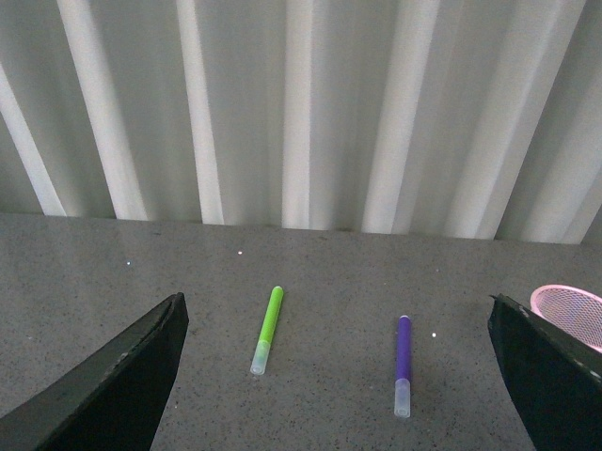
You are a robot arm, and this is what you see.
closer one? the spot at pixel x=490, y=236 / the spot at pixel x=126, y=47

spot at pixel x=126, y=47

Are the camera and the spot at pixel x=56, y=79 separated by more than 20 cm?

Yes.

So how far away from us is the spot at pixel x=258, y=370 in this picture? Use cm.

41.4

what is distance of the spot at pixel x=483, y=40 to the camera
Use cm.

52.8

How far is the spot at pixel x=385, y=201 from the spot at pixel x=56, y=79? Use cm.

56.4

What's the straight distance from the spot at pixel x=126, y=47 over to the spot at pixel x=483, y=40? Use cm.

51.3

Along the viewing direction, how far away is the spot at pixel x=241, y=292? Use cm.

52.8

